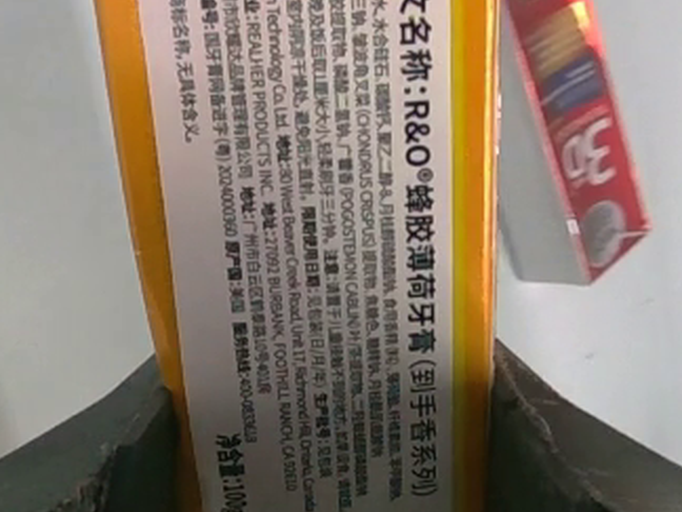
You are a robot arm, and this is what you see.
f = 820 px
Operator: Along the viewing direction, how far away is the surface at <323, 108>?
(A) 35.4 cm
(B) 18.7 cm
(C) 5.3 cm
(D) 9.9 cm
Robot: D
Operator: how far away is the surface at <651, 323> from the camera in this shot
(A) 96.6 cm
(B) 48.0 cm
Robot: B
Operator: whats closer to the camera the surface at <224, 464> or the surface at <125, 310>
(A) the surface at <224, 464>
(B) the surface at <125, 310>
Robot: A
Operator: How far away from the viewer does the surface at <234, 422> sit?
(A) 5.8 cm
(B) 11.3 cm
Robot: B
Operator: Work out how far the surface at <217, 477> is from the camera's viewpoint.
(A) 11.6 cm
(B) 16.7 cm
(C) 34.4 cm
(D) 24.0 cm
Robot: A
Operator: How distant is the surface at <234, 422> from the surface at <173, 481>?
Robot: 1.1 cm
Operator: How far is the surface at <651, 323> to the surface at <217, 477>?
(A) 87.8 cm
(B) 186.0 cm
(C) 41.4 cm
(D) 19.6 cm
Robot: C
